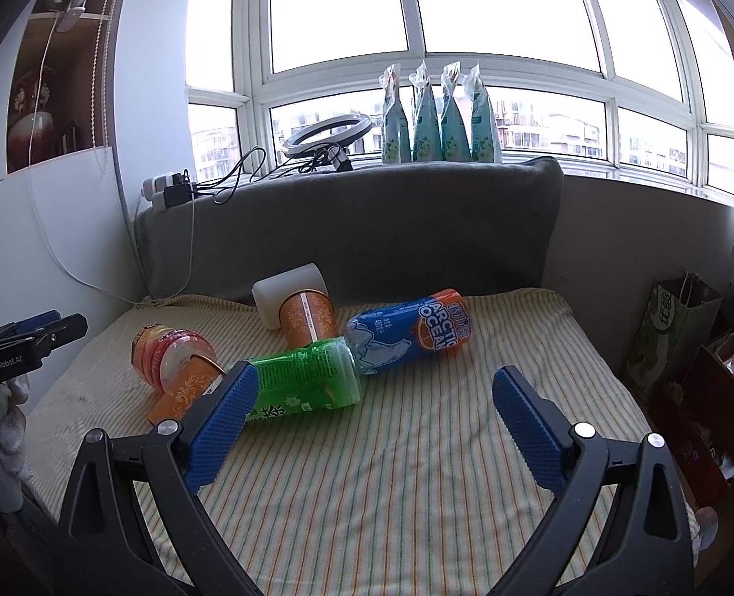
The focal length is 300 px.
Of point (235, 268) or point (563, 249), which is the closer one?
point (563, 249)

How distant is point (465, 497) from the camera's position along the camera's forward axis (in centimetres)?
17.0

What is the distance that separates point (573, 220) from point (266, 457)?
52.2 cm

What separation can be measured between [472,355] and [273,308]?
0.251 meters

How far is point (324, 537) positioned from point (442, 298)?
252 millimetres

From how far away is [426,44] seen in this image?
851mm

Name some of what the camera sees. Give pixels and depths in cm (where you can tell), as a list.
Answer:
- green bottle (306, 386): 24.1 cm
- blue bottle (409, 330): 28.8 cm
- grey cushion (347, 234): 44.8 cm
- ring light (326, 131)

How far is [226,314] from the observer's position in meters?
0.462

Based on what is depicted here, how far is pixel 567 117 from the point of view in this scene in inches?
34.57

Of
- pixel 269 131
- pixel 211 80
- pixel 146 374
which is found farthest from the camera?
pixel 269 131

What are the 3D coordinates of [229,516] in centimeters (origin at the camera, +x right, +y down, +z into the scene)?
(-10.7, 17.1, 16.5)

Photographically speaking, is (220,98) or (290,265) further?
(220,98)

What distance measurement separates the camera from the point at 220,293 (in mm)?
523

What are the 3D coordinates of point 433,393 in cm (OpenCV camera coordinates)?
(6.4, 9.4, 27.3)

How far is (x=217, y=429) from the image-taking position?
0.247 ft

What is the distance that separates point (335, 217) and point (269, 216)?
11.1 centimetres

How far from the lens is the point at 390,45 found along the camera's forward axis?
0.863 metres

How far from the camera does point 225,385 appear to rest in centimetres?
9.1
